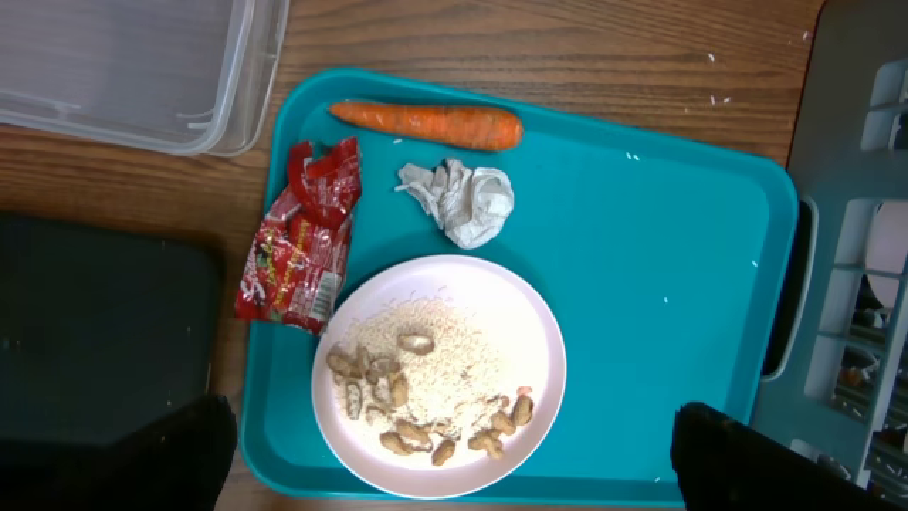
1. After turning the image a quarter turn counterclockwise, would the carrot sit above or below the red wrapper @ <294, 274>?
above
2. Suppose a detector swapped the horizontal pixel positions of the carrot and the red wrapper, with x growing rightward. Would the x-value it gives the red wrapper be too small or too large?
too large
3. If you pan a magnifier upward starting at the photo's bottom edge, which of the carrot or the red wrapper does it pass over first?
the red wrapper
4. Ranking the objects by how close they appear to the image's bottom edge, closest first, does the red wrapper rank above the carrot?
yes
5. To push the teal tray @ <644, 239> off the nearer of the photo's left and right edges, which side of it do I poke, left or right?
left
